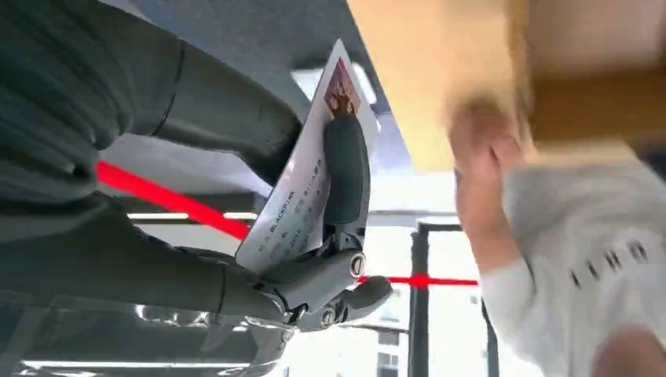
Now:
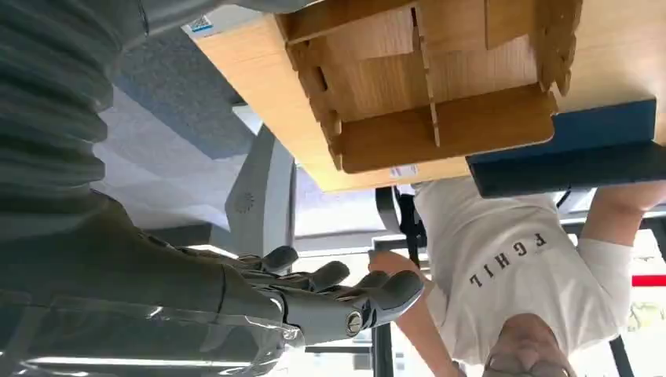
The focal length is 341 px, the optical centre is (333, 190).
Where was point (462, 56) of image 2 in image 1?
out of view
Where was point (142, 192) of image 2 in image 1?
[192, 153]
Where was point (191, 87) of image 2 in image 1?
[251, 46]
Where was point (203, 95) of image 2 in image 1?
[262, 55]
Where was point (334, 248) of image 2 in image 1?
[376, 224]
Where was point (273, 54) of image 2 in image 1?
out of view
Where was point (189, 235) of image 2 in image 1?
[233, 199]
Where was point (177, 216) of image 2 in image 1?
[224, 180]
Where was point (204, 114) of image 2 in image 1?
[262, 76]
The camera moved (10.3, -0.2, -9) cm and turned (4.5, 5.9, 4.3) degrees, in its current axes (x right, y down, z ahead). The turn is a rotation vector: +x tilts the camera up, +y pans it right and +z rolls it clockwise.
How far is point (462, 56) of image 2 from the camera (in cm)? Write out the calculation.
Match in image 1: out of view, so can't triangulate
Depth by eye ≈ 29.3 cm
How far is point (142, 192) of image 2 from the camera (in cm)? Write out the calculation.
Match in image 1: (192, 153)
Lens distortion: small
Corrected for the turn = (192, 153) rotated by (-4.5, -5.9, -4.3) degrees = (148, 191)
Shift in x = 148 − 142 = 6 px, too small to triangulate
Depth by eye ≈ 252.9 cm
